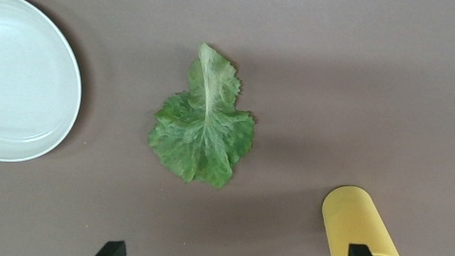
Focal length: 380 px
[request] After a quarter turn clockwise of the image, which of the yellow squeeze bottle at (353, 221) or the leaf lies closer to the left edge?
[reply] the yellow squeeze bottle
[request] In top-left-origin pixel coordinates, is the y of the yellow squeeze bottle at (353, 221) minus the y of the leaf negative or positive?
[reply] positive
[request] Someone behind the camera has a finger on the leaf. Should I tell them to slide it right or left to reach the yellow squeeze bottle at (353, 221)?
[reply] right
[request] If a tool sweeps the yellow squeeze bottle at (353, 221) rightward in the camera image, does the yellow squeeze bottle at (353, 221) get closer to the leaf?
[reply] no
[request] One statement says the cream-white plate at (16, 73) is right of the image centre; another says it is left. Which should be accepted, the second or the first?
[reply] the second
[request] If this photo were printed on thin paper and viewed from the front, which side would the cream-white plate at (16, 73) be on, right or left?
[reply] left
